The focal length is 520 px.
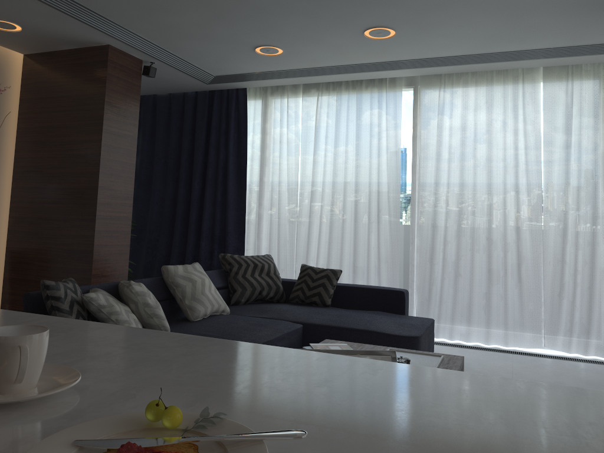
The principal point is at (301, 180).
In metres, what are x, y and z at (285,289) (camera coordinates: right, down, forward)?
(-0.16, 1.03, 4.89)

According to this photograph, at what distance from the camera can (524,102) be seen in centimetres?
480

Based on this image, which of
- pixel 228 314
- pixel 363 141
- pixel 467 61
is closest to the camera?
pixel 228 314

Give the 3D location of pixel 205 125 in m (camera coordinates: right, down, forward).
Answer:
(-1.12, -0.64, 6.06)

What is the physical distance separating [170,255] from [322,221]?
6.34 feet

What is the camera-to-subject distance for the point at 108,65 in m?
4.61

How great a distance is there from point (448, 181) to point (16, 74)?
4.31 m

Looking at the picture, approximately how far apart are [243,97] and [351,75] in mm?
1357

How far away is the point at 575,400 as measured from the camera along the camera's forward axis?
2.62ft

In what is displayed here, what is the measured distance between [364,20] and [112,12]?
74.2 inches

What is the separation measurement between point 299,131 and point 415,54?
1639 mm

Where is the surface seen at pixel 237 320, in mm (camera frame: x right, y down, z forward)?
(-464, 1009, 3741)

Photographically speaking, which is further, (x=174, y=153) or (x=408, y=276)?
(x=174, y=153)

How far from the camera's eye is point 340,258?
17.7 ft

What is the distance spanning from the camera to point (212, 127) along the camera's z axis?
6.00 meters

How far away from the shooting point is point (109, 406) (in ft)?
2.29

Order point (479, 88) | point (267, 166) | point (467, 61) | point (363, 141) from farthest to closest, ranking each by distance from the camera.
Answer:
1. point (267, 166)
2. point (363, 141)
3. point (479, 88)
4. point (467, 61)

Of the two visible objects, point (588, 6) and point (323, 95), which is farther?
point (323, 95)

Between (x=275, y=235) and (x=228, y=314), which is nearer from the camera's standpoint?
(x=228, y=314)

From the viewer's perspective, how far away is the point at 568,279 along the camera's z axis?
180 inches

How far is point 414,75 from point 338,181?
133cm

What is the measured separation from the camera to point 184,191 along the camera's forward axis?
20.0ft

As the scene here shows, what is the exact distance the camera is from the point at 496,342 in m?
4.74
